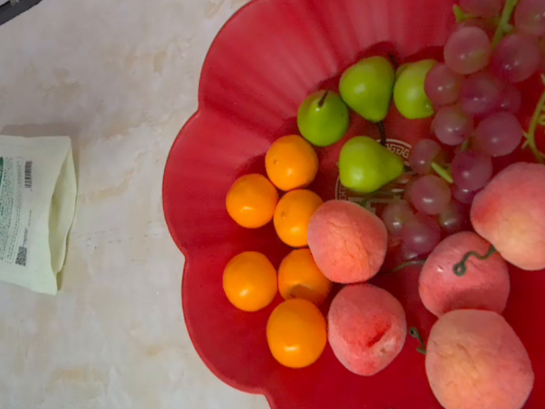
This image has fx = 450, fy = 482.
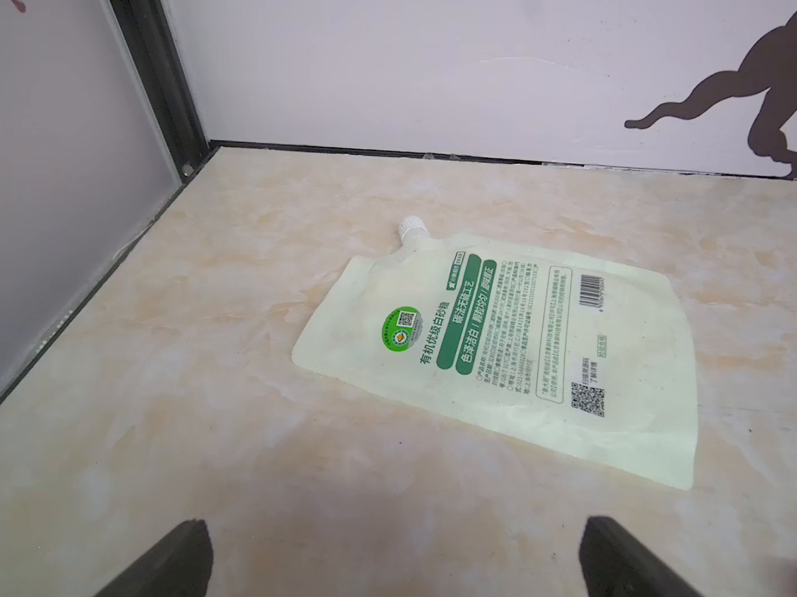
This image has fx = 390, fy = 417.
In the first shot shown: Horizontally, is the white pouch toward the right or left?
left
